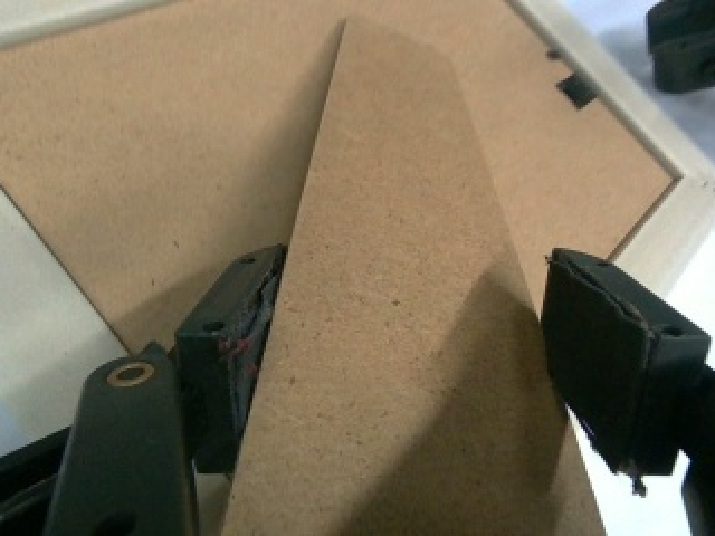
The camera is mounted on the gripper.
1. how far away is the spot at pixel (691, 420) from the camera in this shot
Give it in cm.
6.8 cm
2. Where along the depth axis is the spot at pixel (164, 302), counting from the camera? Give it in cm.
11.6 cm
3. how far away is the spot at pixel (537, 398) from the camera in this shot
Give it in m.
0.086 m
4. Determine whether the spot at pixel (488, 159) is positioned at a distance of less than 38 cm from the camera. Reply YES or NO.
YES
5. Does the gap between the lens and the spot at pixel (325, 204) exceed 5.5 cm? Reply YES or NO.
YES
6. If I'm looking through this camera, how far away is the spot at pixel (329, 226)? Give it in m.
0.102 m
